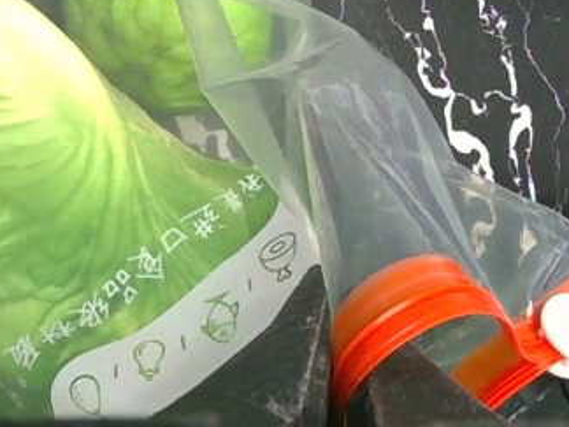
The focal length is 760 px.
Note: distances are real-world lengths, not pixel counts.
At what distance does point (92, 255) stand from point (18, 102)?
0.043 m

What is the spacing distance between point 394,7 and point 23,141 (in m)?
0.236

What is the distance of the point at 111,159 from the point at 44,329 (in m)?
0.046

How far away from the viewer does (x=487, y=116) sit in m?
0.423

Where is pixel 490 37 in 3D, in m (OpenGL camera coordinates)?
(0.116, 0.098, -0.414)

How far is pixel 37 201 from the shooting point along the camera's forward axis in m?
0.195

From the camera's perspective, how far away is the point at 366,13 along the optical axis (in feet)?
1.212

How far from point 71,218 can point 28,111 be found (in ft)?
0.095

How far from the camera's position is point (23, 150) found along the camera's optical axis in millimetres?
194

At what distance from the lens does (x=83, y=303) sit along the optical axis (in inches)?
7.66

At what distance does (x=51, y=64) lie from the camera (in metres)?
0.202

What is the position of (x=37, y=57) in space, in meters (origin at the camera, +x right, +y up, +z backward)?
(-0.064, 0.041, -0.202)

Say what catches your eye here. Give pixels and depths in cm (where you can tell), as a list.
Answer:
- green ball (146,7): 25.2 cm
- pale-green cabbage (23,209): 19.6 cm
- orange-red zipper (418,297)

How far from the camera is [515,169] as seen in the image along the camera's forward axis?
44.3 centimetres

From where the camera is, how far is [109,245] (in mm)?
194
